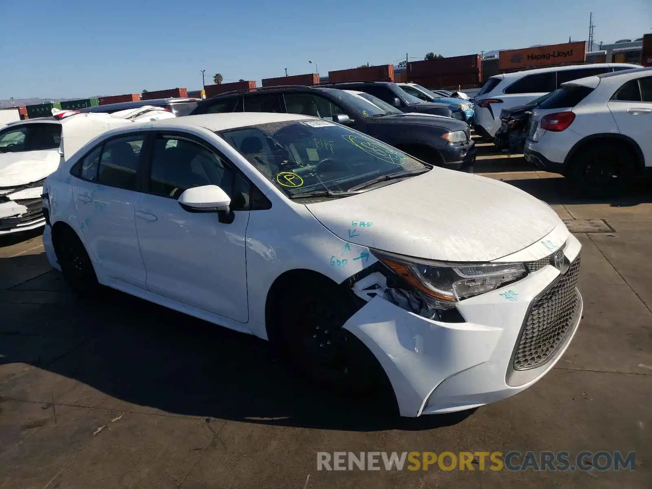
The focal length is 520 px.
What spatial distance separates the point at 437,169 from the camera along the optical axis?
4.06 metres

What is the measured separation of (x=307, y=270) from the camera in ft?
9.33

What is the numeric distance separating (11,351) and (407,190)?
3.34 meters

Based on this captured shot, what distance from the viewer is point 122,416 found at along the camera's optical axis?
315 centimetres

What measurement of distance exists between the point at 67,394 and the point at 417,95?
1346cm

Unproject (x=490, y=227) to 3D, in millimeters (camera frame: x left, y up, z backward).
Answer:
(-891, 89, -2824)

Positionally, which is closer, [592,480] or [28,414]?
[592,480]

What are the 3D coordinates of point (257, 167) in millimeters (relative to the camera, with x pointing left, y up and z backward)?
(435, 492, -3332)

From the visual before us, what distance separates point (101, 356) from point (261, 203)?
1.83m

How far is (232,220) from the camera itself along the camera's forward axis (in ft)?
10.7

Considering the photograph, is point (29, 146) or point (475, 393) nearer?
point (475, 393)

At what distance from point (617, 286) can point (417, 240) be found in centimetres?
266

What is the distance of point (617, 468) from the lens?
245 cm

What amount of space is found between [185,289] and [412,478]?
200 cm

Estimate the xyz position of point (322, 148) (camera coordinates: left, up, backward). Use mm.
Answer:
(22, 701, -3816)

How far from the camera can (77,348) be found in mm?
4059

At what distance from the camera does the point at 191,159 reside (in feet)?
12.0

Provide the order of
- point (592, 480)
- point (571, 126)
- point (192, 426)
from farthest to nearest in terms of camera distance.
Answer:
point (571, 126)
point (192, 426)
point (592, 480)

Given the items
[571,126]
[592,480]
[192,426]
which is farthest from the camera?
[571,126]

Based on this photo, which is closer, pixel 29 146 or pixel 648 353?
pixel 648 353

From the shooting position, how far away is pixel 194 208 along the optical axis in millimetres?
3162

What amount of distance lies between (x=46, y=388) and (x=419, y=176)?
2968 millimetres

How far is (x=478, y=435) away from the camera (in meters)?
2.75
